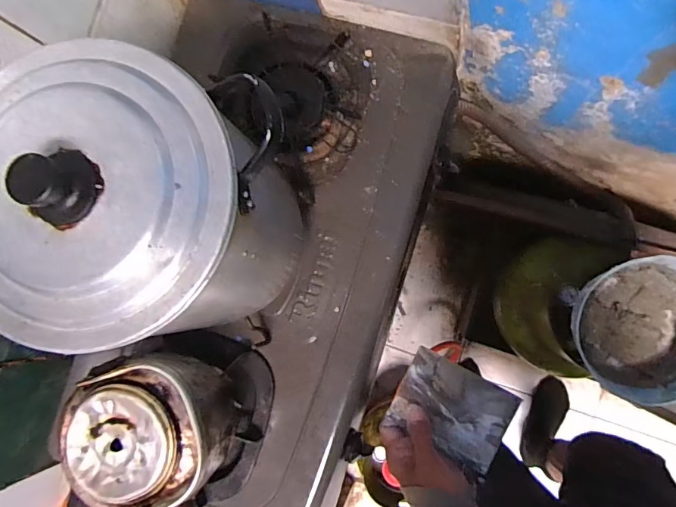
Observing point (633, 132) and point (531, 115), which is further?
point (531, 115)

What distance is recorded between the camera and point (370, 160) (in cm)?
63.0

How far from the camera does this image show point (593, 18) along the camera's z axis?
488mm

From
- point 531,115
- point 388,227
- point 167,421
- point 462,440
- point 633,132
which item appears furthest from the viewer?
point 531,115

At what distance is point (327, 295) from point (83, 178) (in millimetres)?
339

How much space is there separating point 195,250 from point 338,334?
307mm

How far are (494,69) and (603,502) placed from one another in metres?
0.66

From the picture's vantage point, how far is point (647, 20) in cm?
46.0

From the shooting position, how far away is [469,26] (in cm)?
59.6

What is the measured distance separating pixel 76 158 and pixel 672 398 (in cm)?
69.5

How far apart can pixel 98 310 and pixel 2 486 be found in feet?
1.96

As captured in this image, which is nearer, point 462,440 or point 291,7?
point 462,440

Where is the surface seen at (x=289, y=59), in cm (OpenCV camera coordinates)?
(-6.6, -27.6, 67.0)

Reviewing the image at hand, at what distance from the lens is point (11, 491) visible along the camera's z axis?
77.0 cm

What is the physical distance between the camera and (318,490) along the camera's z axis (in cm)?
61.0

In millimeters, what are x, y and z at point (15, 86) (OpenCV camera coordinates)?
(-245, -127, 382)

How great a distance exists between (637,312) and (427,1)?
0.53 meters

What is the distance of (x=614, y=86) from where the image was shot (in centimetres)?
59.3

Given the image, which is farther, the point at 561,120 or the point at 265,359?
the point at 561,120

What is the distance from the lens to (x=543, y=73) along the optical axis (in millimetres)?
623

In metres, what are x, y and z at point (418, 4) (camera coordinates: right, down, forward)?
(0.118, -0.355, 0.655)

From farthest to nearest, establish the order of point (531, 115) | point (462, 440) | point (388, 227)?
1. point (531, 115)
2. point (388, 227)
3. point (462, 440)

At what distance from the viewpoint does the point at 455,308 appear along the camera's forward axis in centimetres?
129.1
